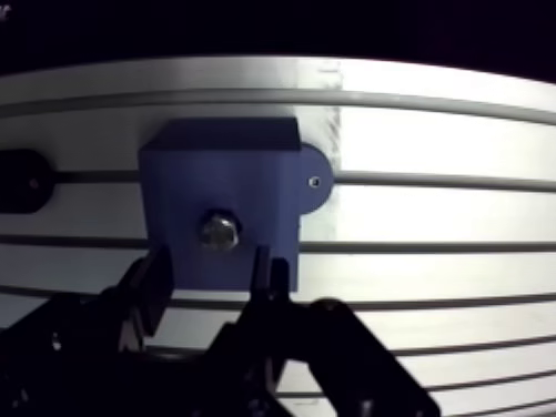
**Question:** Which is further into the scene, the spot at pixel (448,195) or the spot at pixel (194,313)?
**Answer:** the spot at pixel (194,313)

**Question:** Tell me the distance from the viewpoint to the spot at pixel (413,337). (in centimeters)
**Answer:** 31.7 cm

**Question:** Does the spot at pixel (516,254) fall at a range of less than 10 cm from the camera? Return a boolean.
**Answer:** false

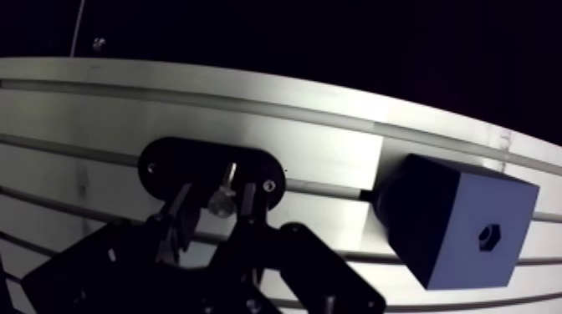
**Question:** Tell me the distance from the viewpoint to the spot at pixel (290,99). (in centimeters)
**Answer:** 21.5 cm

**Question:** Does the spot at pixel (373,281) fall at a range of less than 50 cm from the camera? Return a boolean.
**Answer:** true

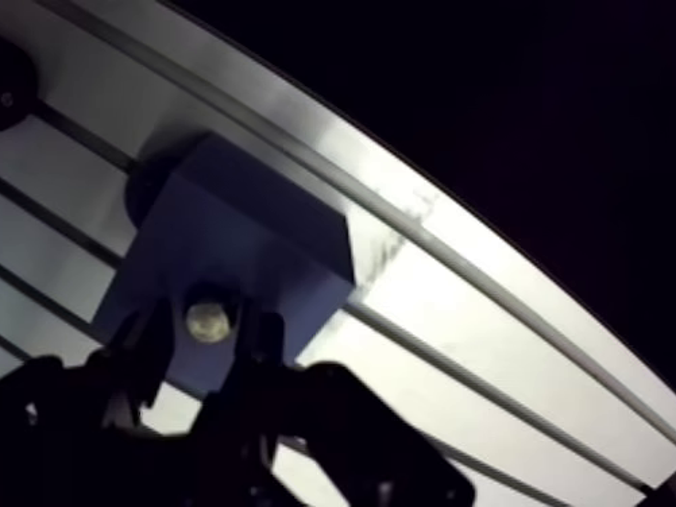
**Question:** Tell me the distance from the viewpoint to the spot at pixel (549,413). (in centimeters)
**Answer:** 29.9 cm

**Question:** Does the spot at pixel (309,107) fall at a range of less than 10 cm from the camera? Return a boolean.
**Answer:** false

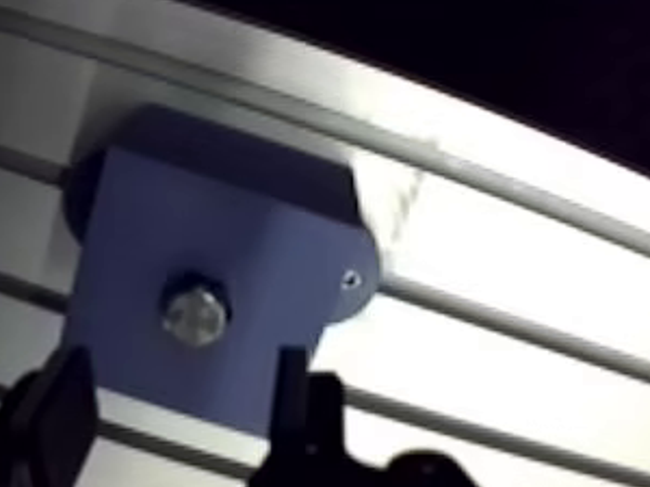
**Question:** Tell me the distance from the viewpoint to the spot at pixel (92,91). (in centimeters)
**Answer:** 28.6 cm

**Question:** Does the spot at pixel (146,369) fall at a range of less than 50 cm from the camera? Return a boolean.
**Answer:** true

